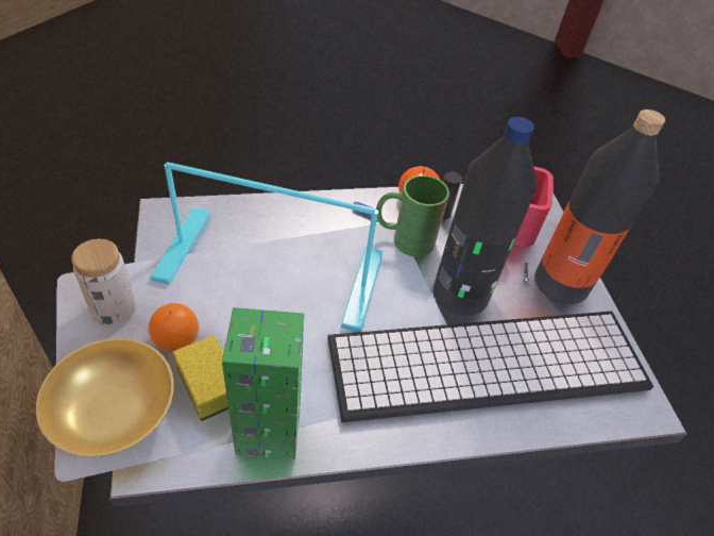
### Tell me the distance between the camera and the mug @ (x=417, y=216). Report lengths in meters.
0.912 m.

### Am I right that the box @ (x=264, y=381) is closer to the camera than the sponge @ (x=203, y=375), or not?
Yes.

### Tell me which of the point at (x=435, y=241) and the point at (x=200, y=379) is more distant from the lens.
The point at (x=435, y=241).

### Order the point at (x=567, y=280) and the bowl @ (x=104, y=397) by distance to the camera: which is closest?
The bowl @ (x=104, y=397).

